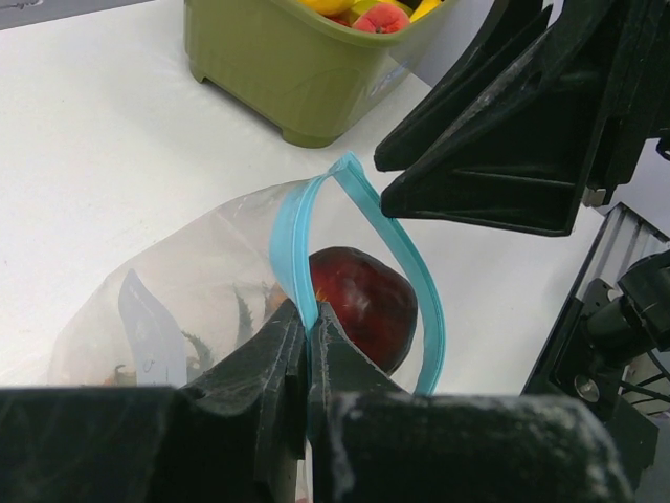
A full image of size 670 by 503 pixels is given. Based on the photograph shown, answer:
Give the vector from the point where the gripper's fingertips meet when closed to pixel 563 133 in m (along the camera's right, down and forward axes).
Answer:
(0.096, -0.064, 0.028)

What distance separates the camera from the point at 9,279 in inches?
14.12

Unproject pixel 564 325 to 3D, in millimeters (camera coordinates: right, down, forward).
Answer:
(270, 87, 535)

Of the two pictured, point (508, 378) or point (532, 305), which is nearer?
point (508, 378)

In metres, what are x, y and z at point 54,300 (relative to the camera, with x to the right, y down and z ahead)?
(-0.227, 0.040, 0.361)

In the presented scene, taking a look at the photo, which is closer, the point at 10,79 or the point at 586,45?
the point at 586,45

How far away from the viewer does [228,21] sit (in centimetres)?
48.7

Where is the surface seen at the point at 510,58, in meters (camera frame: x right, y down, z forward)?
(0.081, -0.089, 0.211)

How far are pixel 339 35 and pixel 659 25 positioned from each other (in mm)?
328

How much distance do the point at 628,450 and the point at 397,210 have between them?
1.411 ft

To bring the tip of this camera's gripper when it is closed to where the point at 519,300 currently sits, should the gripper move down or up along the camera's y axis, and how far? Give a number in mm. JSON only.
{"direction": "down", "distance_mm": 40}

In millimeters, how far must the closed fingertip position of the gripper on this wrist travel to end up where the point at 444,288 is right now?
387

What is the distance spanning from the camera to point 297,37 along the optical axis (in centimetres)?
45.2

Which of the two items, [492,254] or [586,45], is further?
[492,254]

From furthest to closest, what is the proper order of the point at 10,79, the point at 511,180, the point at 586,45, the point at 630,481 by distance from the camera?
1. the point at 10,79
2. the point at 630,481
3. the point at 511,180
4. the point at 586,45

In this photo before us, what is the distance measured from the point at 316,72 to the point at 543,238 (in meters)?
0.383

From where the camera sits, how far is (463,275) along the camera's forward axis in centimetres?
53.4

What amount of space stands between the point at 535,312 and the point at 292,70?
0.391 metres

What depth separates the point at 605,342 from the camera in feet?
1.664

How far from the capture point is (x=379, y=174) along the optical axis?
590 mm

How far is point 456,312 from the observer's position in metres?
0.497

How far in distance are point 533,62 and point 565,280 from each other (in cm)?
49.1

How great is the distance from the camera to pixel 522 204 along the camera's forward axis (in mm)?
195

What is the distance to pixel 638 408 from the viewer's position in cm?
50.0

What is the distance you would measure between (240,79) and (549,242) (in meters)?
0.459

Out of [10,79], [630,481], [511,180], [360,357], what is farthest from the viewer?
[10,79]

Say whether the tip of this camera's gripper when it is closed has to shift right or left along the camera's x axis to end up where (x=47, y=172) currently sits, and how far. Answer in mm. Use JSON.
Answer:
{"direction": "left", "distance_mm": 268}
